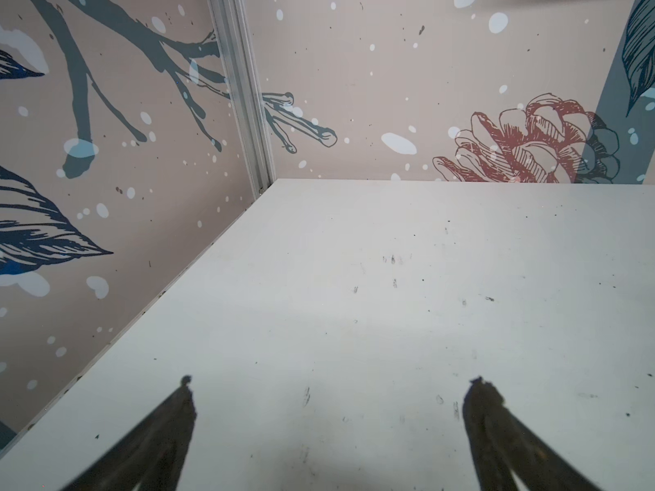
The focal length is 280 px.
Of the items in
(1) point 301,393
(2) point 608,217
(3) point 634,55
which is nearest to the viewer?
(1) point 301,393

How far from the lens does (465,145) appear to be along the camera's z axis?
467 millimetres

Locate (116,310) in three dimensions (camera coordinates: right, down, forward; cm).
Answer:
(-24.3, 7.0, 31.7)

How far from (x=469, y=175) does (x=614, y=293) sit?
0.287 metres

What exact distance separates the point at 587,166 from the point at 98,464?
0.617 meters

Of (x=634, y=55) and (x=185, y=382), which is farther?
(x=634, y=55)

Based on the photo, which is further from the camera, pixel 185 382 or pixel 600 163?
pixel 600 163

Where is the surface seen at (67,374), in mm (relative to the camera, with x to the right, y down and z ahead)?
(-258, 119, 274)

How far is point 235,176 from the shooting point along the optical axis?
51.2cm

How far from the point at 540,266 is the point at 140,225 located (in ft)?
1.481

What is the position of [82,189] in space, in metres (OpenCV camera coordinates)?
(-0.247, -0.053, 0.275)

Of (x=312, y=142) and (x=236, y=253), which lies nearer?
(x=236, y=253)

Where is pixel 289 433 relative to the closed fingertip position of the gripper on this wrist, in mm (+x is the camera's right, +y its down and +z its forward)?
(-23, 63, 83)

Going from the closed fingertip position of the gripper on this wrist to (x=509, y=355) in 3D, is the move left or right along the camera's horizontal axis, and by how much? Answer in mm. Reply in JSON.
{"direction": "right", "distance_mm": 136}

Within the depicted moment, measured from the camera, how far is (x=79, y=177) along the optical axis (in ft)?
0.891

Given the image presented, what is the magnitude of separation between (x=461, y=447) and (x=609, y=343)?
5.65 inches

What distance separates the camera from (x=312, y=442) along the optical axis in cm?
17.4

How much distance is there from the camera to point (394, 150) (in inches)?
19.64

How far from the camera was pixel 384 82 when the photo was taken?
0.451 meters

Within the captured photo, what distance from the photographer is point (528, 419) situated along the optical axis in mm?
173

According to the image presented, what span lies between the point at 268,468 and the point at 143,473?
0.383ft

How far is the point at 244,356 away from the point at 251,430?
0.181ft

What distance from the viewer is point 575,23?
14.32 inches

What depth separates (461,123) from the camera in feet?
1.486

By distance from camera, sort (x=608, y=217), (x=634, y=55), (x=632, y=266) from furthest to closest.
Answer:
(x=634, y=55), (x=608, y=217), (x=632, y=266)

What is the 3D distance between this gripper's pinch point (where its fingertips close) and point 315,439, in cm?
10.2

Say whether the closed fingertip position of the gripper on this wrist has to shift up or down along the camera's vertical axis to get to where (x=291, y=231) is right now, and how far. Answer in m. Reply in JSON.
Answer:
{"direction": "up", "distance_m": 0.068}
